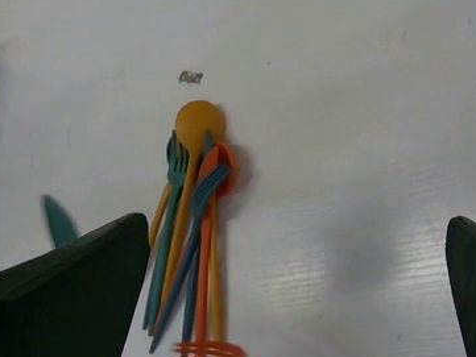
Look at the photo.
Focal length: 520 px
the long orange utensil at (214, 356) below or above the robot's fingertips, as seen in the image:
below
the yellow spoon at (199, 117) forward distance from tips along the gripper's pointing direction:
0.22 m
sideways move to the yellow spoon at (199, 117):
0.09 m left
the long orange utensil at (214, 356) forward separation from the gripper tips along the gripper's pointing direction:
0.06 m
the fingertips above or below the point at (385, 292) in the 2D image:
above
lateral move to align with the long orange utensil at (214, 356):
0.07 m left
